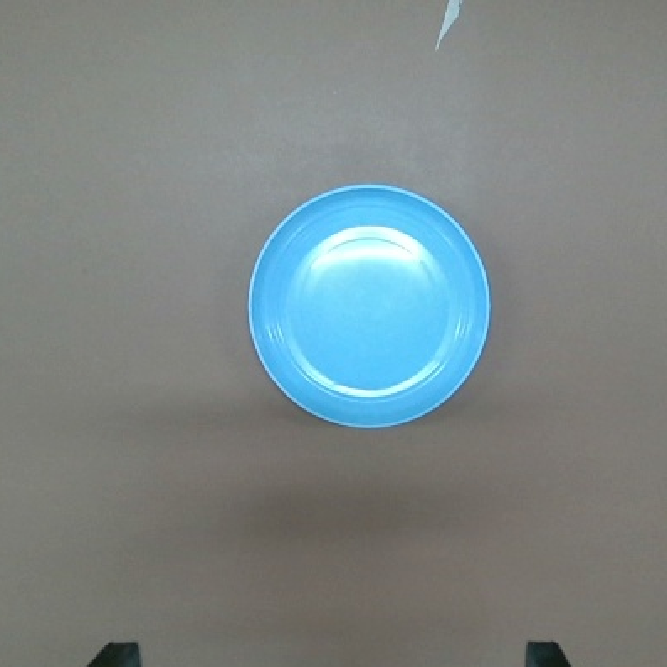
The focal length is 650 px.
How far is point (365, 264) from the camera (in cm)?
54.1
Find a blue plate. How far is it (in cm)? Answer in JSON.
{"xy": [368, 298], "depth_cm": 54.7}
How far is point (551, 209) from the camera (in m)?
0.545
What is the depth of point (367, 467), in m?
0.581
